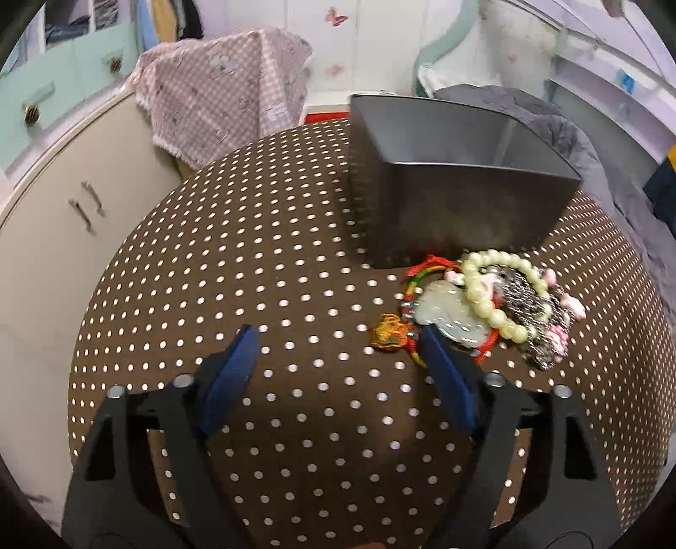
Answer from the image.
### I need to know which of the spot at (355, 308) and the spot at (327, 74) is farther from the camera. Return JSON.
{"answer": "spot at (327, 74)"}

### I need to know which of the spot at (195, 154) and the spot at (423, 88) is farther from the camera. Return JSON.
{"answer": "spot at (423, 88)"}

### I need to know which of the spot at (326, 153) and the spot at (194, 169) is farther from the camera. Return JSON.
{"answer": "spot at (194, 169)"}

